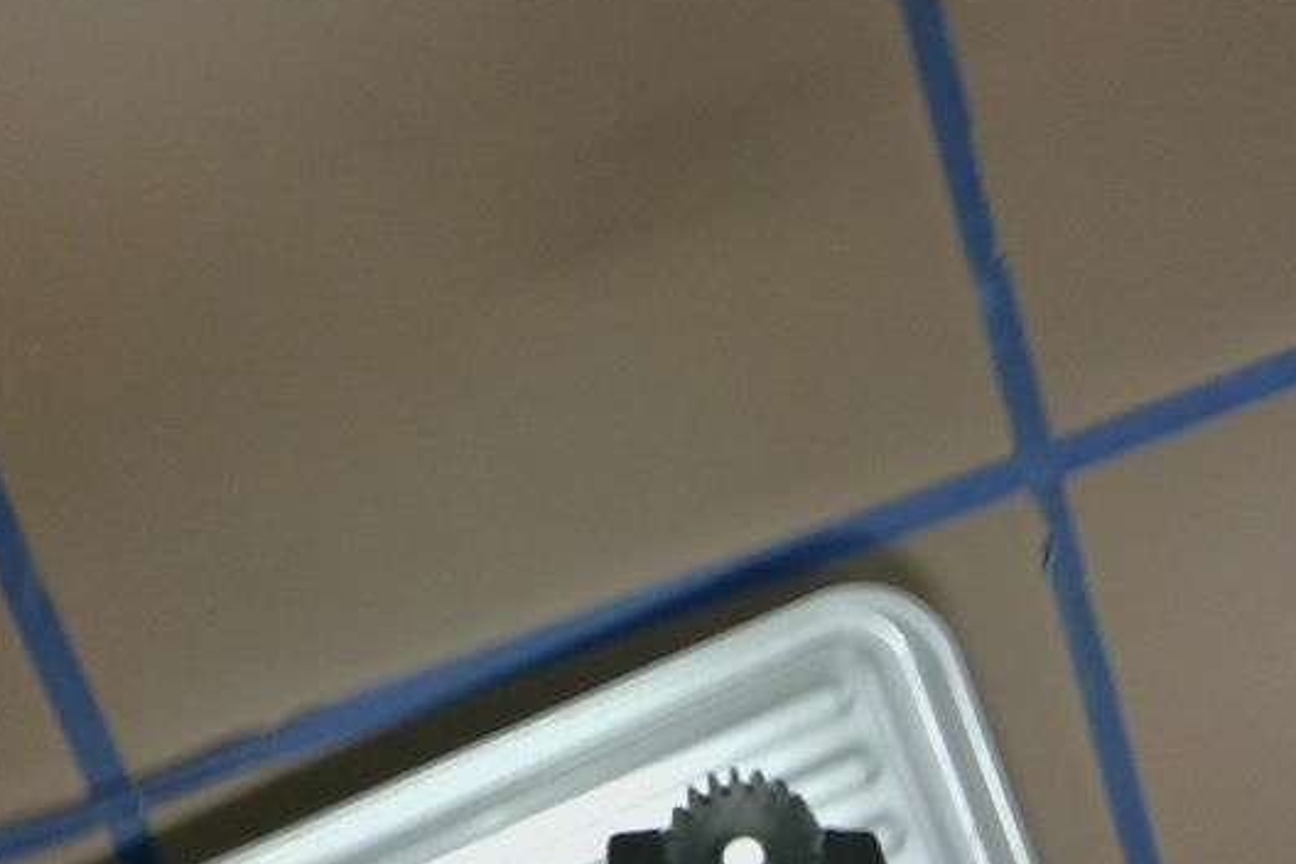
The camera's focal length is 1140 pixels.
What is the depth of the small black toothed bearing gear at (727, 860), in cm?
15.0
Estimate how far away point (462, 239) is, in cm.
27.5
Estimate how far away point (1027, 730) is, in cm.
30.7
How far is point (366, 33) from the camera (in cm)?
26.7
